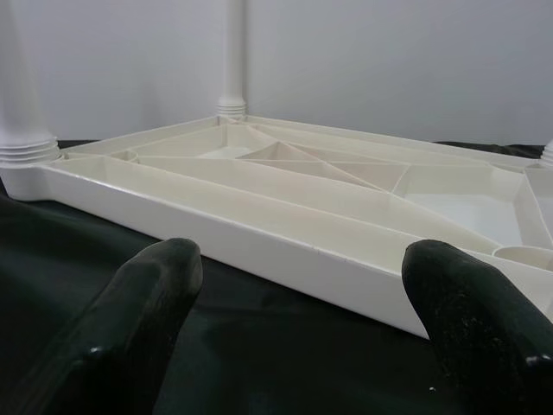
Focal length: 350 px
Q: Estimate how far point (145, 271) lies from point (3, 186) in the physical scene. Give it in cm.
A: 38.4
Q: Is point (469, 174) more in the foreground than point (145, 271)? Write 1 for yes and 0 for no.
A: 0
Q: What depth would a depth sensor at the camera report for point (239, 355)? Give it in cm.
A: 18.8
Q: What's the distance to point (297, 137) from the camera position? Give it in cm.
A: 53.5
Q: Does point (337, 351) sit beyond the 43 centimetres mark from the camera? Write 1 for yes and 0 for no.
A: 0
